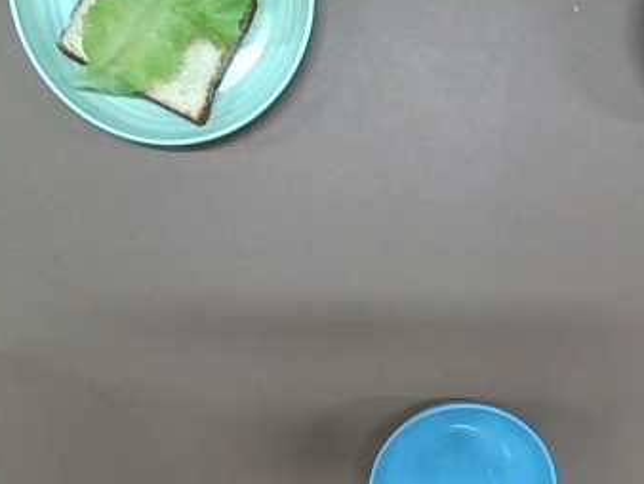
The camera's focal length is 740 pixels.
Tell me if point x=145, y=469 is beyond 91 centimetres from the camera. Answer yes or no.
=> no
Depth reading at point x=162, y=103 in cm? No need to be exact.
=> 54 centimetres
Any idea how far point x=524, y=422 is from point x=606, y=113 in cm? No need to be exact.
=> 24 centimetres
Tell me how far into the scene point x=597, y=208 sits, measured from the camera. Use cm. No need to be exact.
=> 53 centimetres
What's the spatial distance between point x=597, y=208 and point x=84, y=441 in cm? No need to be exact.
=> 42 centimetres
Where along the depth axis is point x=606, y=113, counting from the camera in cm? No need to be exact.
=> 52 centimetres
